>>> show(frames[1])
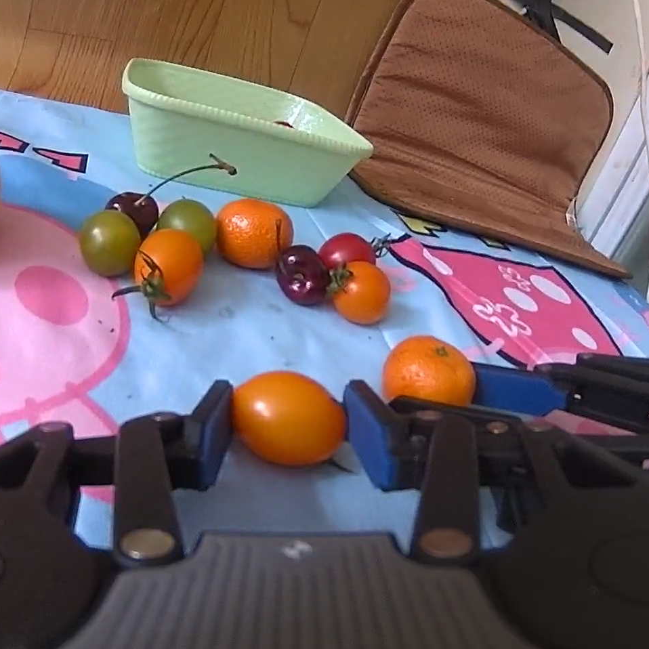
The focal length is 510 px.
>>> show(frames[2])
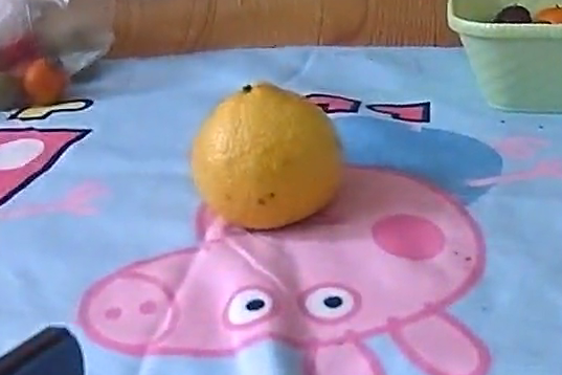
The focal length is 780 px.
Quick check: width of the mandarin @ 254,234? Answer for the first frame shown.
3.6cm.
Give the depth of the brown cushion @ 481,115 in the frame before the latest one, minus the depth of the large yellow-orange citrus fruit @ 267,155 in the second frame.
21.1cm.
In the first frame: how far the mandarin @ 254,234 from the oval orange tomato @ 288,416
11.4cm.
